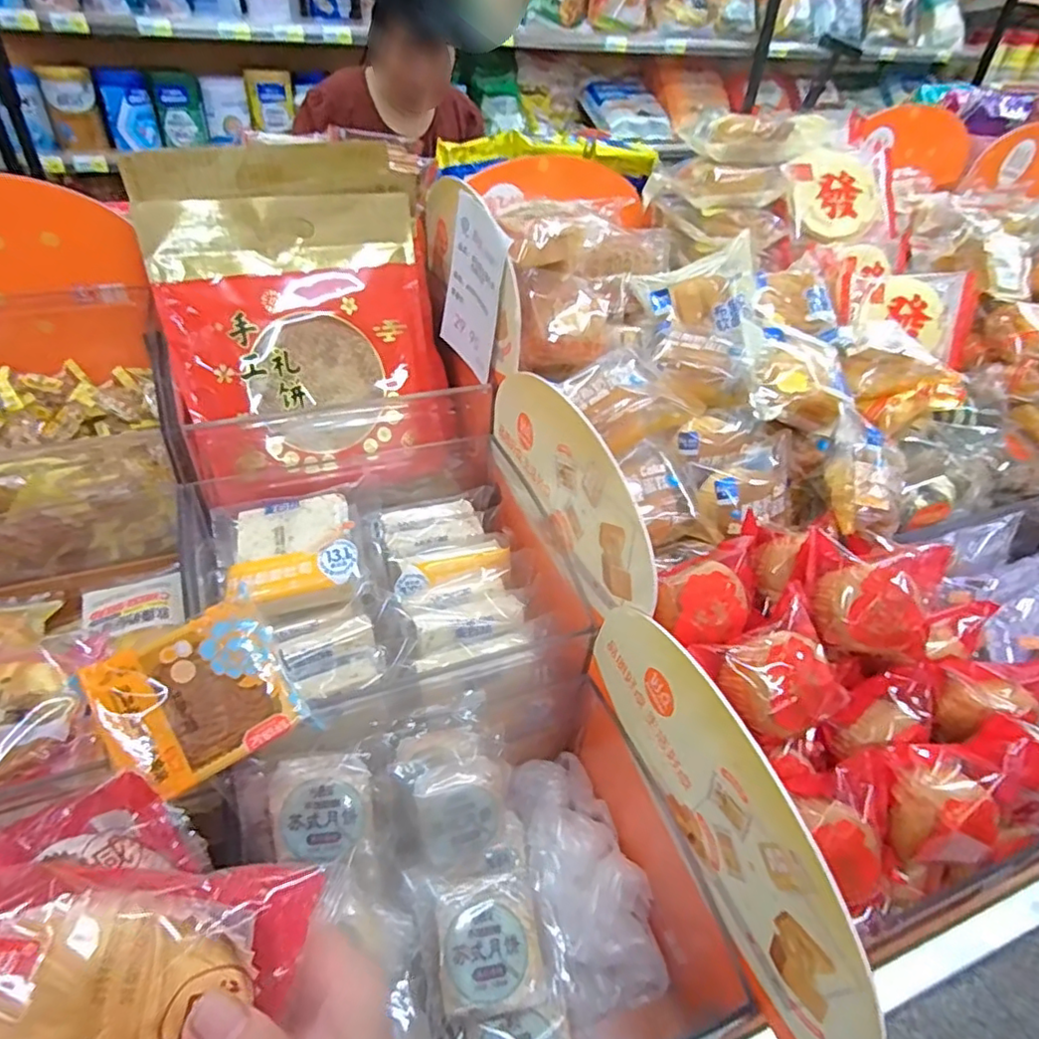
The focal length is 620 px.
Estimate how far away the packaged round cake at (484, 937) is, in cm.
42.3
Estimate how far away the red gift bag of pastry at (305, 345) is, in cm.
64.0
